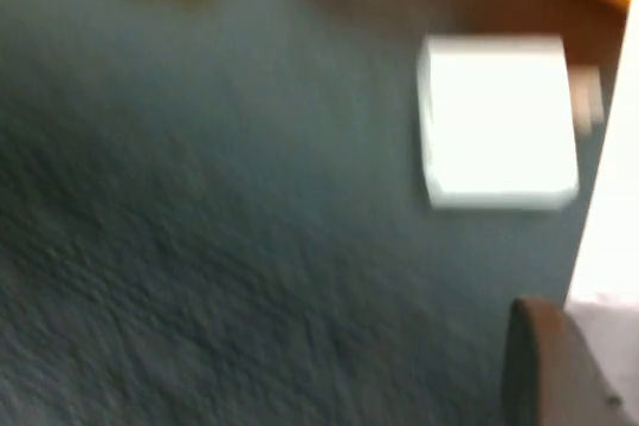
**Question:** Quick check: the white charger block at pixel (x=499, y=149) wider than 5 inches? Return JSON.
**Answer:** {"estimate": false}

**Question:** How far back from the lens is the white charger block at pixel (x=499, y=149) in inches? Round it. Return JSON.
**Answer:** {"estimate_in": 11}

